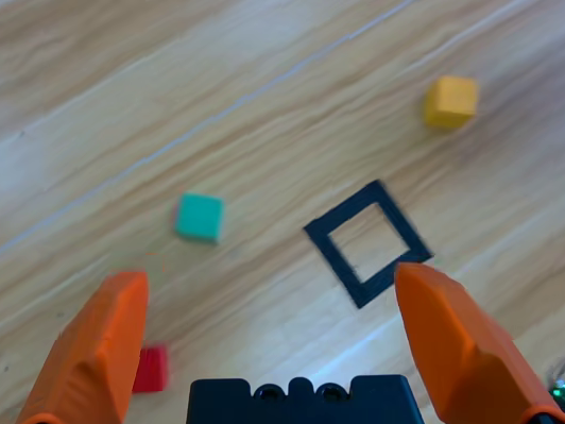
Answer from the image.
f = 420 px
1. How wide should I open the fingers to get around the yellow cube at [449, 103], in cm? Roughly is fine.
Somewhere near 5 centimetres.
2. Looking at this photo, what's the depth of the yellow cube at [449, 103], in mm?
I'd say 425 millimetres.
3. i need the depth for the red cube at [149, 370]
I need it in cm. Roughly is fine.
Somewhere near 38 centimetres.
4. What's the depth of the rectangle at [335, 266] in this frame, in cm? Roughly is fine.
Roughly 44 centimetres.
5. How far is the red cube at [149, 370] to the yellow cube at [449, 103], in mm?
Best guess: 399 millimetres.
